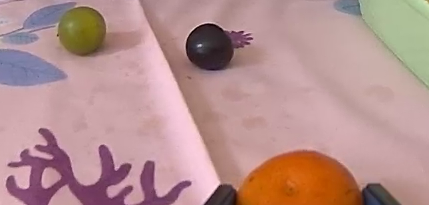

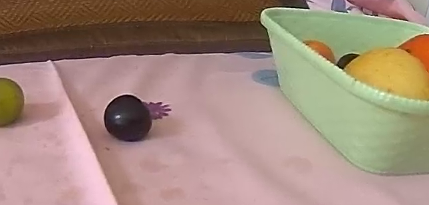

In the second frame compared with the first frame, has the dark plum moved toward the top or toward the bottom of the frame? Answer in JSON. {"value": "toward the bottom"}
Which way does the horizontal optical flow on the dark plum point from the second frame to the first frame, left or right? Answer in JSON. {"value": "right"}
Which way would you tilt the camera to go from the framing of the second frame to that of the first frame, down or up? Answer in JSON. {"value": "down"}
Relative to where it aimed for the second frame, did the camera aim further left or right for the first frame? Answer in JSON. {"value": "left"}
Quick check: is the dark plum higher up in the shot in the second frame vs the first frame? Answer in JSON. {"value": "no"}
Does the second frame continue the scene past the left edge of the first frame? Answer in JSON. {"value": "no"}
